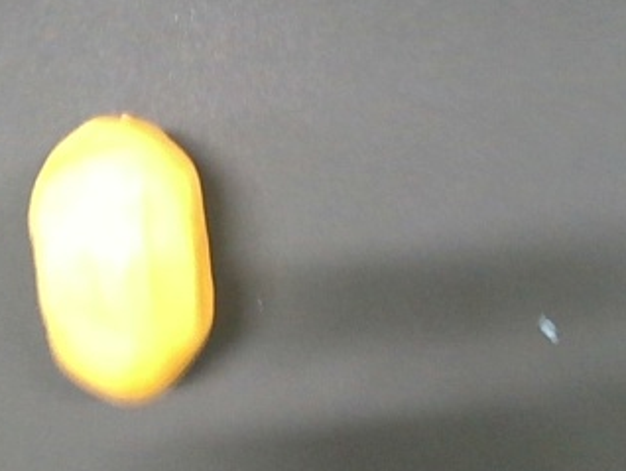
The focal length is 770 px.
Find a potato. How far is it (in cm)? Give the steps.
Position in the image: (119, 237)
Edges: (103, 116), (140, 403)
Span in the image = sqrt((140 - 103)**2 + (403 - 116)**2) = 289 px
True span ~ 9.5 cm
Depth = focal length * true span / span in the image = 770 * 9.5 / 289 = 25.3 cm
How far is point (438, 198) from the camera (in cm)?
27.7
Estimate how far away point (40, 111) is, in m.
0.28
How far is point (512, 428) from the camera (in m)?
0.29
